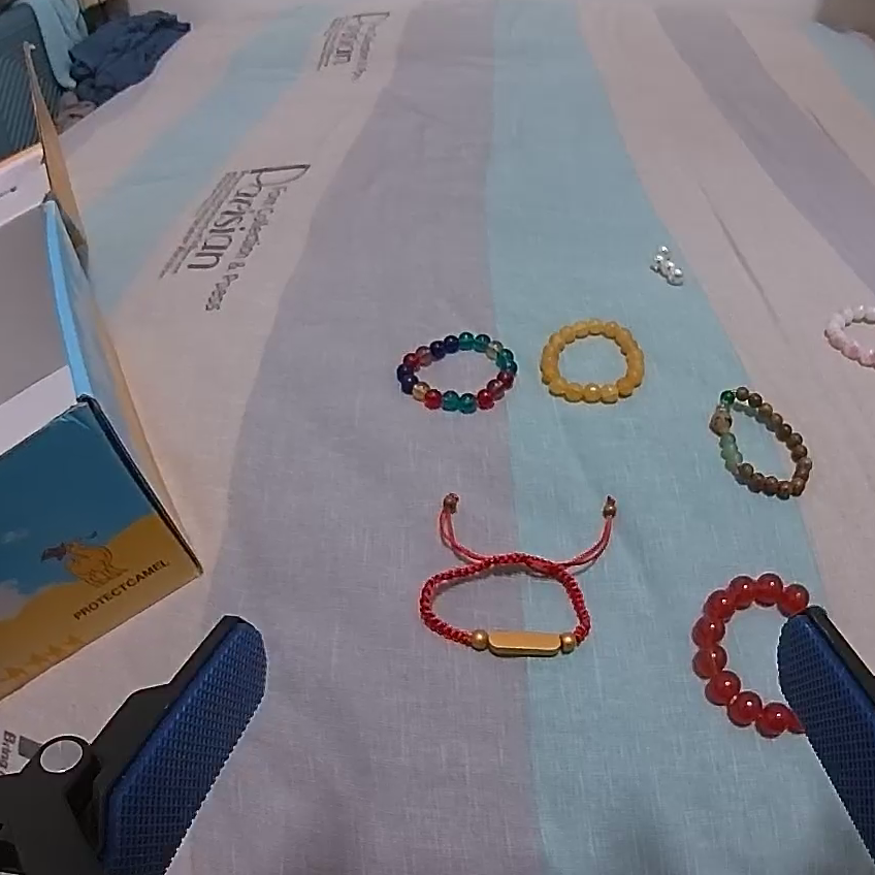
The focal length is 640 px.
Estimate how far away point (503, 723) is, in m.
0.235
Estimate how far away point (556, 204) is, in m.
0.502
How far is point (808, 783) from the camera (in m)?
0.218
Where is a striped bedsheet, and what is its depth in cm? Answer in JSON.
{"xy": [317, 193], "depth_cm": 52.4}
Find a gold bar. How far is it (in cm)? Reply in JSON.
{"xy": [506, 640], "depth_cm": 25.2}
